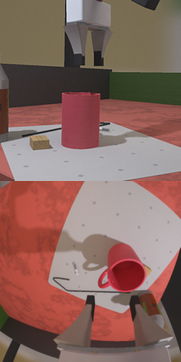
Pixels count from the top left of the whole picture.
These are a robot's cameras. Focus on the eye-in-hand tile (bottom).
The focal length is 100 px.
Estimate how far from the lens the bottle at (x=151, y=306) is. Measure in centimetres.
22.5cm
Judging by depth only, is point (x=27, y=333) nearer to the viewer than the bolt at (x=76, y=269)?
no
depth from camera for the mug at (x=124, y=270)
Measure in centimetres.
24.1cm
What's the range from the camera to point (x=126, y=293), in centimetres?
30.0cm
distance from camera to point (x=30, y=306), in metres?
0.434m
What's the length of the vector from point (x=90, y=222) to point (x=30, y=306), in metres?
0.461m
